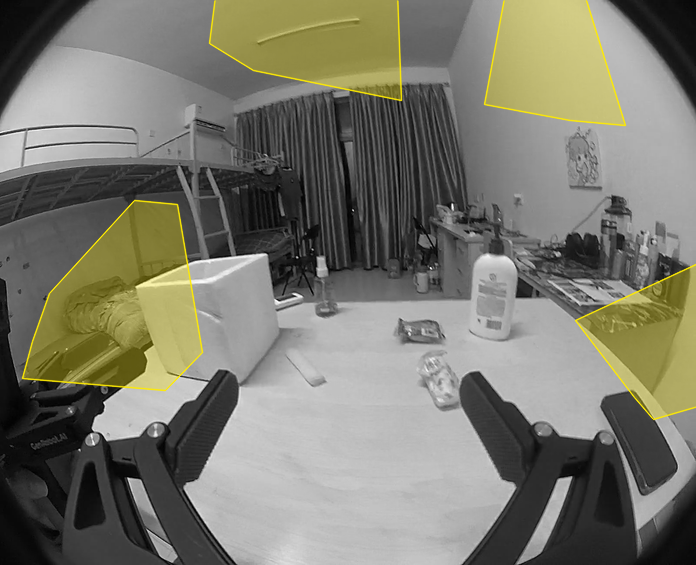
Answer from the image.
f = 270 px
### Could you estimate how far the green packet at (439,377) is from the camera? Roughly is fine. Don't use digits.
twenty-nine centimetres

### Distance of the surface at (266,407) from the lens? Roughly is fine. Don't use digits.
thirty-one centimetres

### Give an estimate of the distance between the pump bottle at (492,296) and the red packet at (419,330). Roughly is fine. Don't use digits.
thirteen centimetres

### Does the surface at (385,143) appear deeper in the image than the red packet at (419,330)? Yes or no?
yes

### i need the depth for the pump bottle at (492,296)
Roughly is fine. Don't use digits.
thirty-eight centimetres

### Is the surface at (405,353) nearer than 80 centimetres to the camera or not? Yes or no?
yes

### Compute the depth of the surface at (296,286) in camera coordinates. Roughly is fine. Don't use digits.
three hundred twenty-eight centimetres

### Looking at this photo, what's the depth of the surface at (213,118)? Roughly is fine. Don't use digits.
two hundred eighty-eight centimetres

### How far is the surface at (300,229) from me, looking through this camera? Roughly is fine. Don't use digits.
three hundred seventy-six centimetres

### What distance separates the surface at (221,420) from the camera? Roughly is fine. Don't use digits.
nine centimetres

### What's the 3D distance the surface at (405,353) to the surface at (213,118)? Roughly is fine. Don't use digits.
four hundred eighteen centimetres

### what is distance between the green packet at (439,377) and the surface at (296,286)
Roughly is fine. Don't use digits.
three hundred nine centimetres

